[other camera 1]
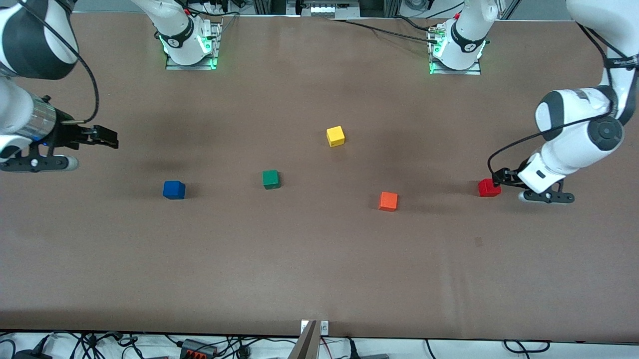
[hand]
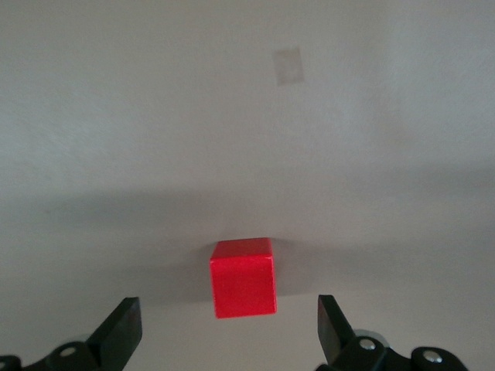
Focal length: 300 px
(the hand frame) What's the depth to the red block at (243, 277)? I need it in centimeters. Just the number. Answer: 22.9
